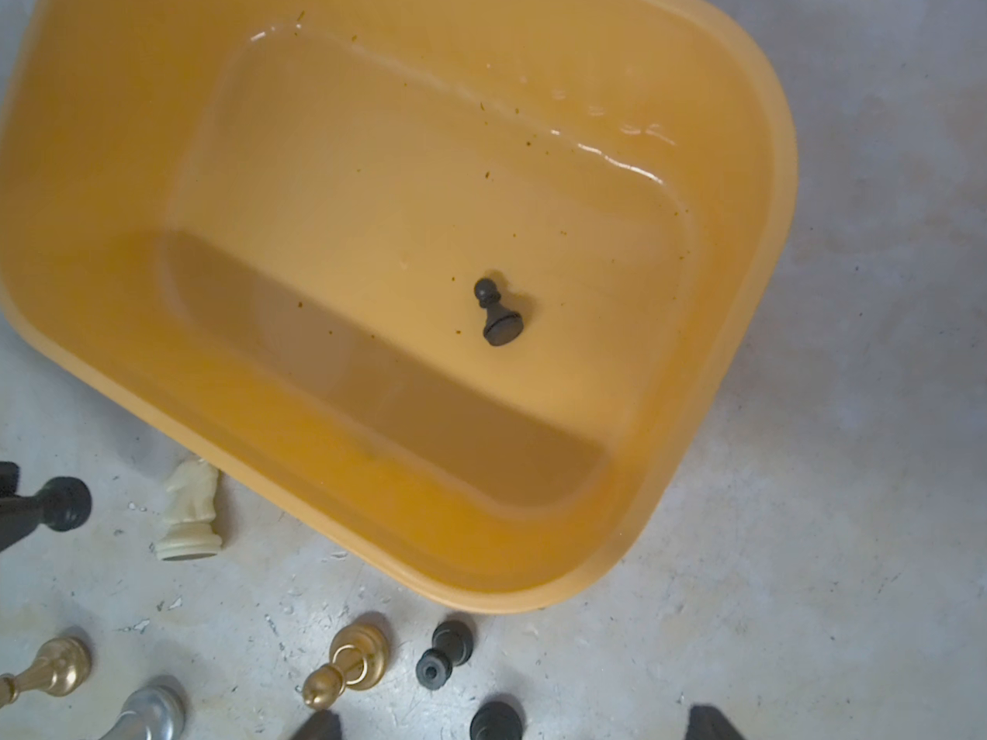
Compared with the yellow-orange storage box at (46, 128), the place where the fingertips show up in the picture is lower.
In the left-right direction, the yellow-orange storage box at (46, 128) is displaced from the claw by 6.5 inches to the left.
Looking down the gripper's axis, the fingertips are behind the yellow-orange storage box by 5.5 inches.
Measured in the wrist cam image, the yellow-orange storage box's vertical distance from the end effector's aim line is 3.6 inches up.
